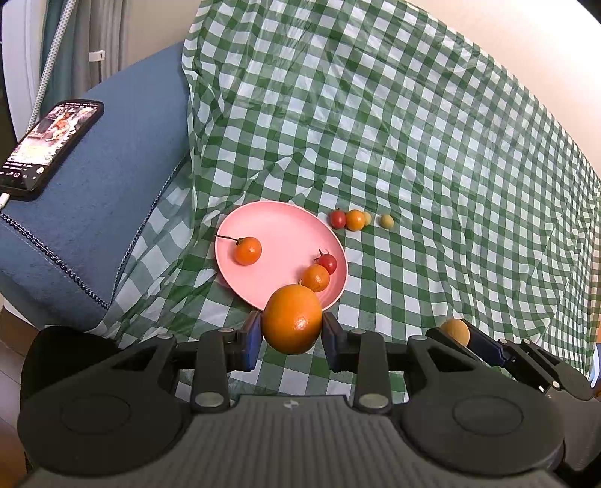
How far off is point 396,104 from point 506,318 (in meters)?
0.575

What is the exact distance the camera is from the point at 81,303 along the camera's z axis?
19.9 cm

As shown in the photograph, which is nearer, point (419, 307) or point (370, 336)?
point (370, 336)

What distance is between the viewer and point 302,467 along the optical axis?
0.039m

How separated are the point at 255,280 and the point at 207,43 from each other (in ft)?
1.566

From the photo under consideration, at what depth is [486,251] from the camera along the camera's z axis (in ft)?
1.965

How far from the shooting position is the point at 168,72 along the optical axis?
0.365m

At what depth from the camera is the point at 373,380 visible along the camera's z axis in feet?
0.224

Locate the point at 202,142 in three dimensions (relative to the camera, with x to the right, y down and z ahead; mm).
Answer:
(-167, -200, 469)

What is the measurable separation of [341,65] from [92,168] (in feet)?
1.864

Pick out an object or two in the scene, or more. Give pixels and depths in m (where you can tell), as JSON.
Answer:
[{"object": "pink plate", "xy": [278, 233], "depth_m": 0.437}, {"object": "orange fruit", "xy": [292, 323], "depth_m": 0.131}, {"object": "green checked cloth", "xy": [431, 158], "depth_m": 0.627}, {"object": "blue cushion", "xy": [112, 169], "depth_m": 0.244}, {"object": "lit phone", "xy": [49, 146]}]

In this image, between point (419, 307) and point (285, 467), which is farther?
point (419, 307)

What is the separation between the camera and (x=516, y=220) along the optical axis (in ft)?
2.023

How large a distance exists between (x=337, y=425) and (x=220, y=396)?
0.029 meters

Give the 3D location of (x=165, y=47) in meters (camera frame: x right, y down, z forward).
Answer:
(-0.428, -0.684, 0.679)

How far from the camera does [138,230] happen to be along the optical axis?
318mm

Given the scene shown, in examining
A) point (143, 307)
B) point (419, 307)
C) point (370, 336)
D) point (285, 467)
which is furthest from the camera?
point (419, 307)

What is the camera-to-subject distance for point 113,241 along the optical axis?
254mm
